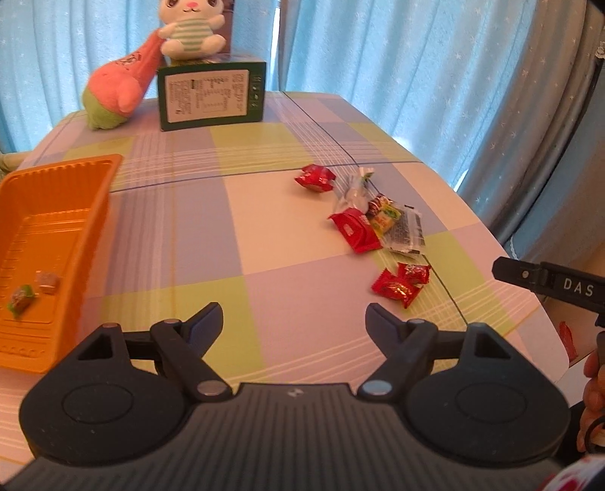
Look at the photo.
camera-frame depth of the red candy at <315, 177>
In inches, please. 14.5 inches from the camera.
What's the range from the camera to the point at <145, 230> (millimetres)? About 299 millimetres.
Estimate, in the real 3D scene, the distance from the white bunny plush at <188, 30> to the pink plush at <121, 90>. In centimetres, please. It's about 17.2 centimetres.
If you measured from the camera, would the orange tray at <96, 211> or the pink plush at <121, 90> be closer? It's the orange tray.
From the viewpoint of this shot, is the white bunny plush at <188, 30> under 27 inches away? yep
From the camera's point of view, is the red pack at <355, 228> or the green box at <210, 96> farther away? The green box is the farther one.
